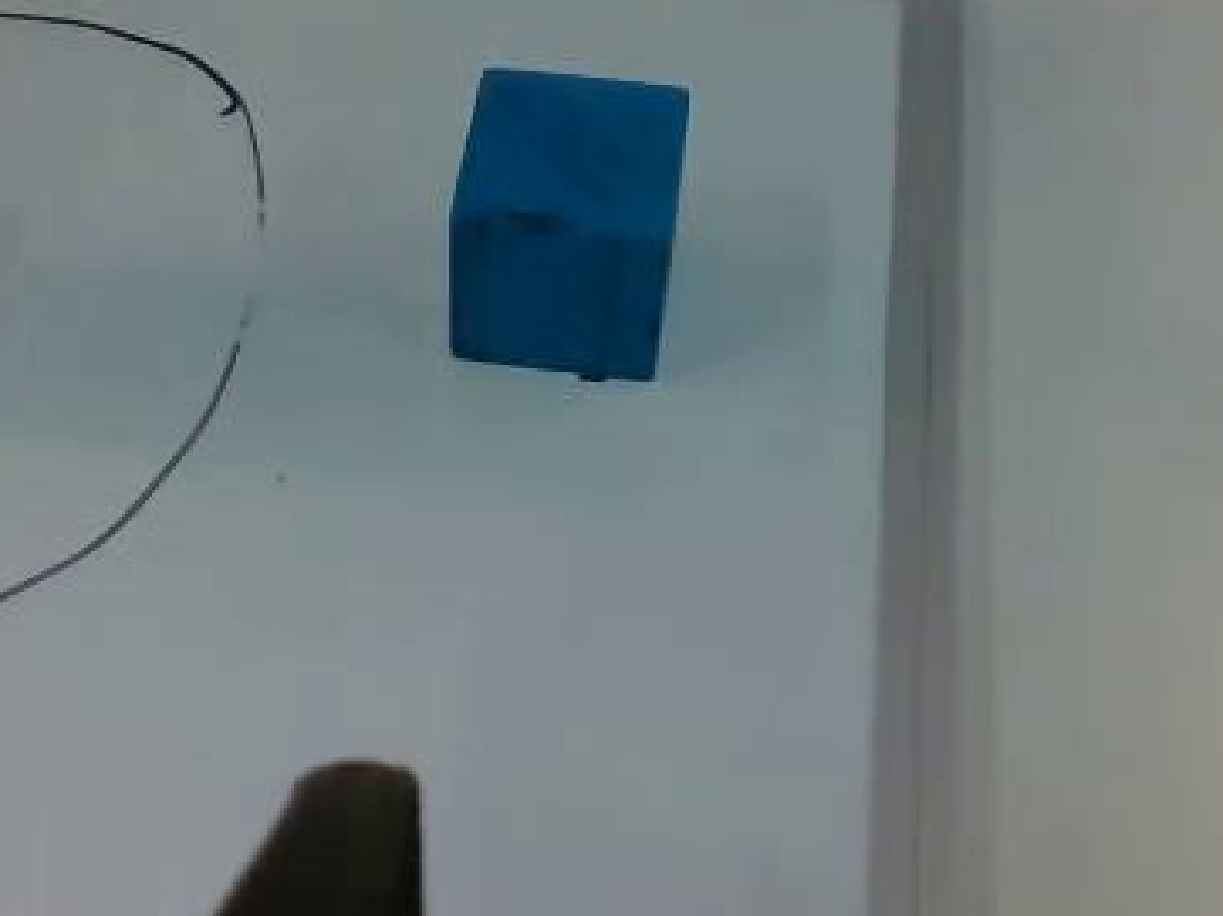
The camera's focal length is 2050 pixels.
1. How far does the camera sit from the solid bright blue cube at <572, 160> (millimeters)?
465
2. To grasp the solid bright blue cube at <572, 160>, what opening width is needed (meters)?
0.048
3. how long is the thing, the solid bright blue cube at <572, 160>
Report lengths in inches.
2.7
